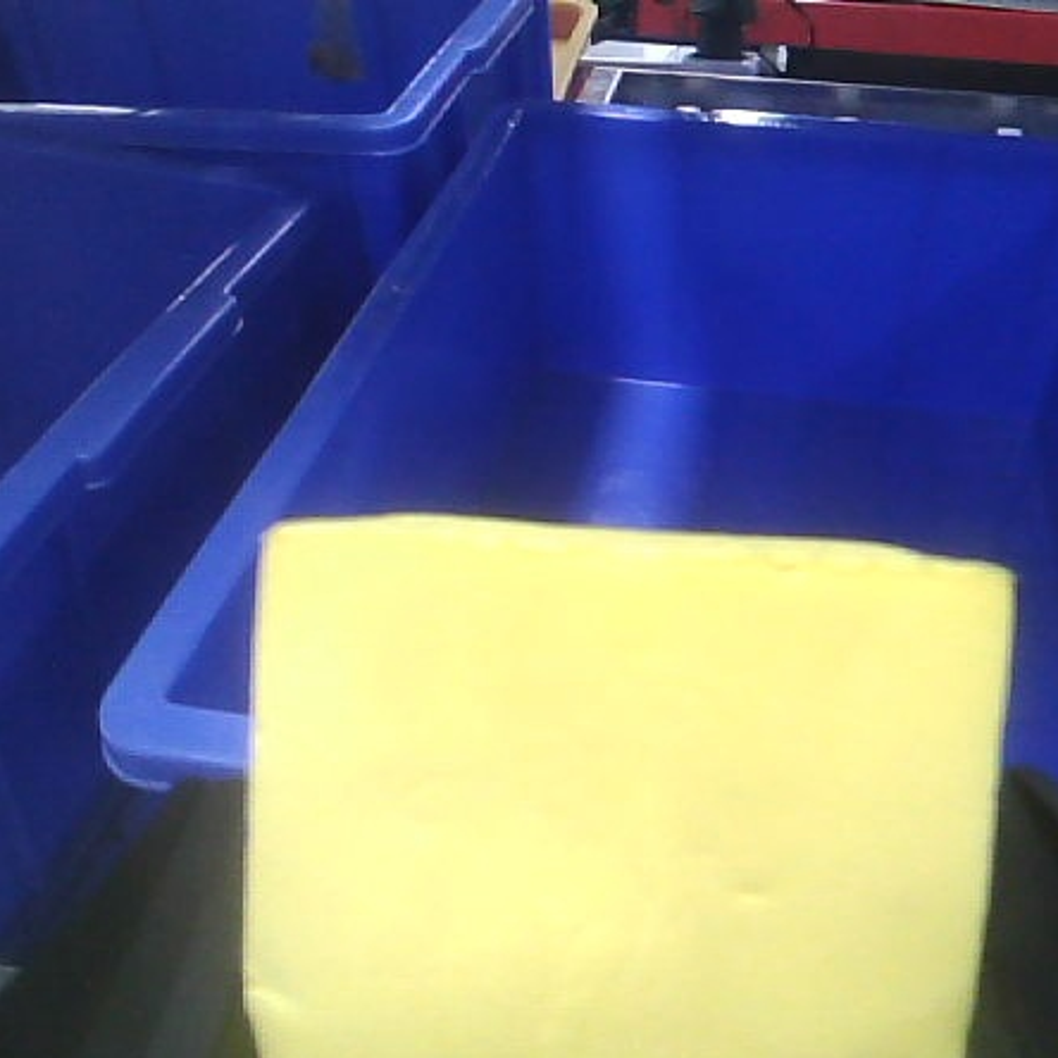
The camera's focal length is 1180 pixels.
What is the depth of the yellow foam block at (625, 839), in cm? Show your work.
Real span ≈ 5.4 cm
Endpoints: (249, 824), (992, 855)
Span in pixels = sqrt((992 - 249)^2 + (855 - 824)^2) = 744 px
Depth = focal length * real span / span in pixels = 1180 * 5.4 / 744 = 8.6 cm
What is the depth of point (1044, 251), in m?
0.654
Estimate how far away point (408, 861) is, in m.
0.084
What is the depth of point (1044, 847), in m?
0.096
